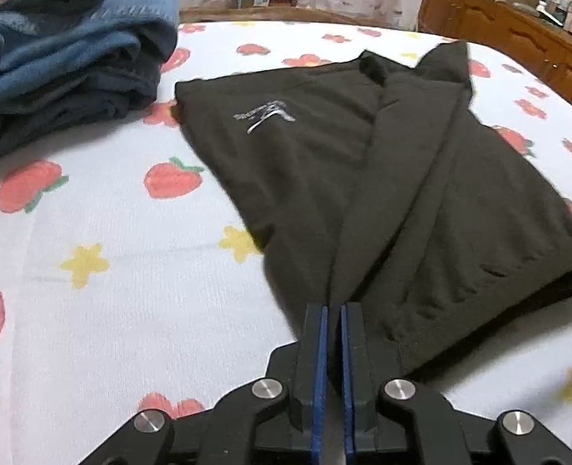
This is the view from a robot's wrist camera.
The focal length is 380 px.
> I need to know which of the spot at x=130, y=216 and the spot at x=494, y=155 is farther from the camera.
The spot at x=494, y=155.
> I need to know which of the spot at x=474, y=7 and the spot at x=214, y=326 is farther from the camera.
The spot at x=474, y=7.
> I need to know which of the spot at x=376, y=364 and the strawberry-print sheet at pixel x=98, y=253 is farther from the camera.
The strawberry-print sheet at pixel x=98, y=253.
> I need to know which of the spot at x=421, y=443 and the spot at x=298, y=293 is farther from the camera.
The spot at x=298, y=293.
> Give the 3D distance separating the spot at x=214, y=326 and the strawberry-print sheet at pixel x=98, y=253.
2.6 inches.
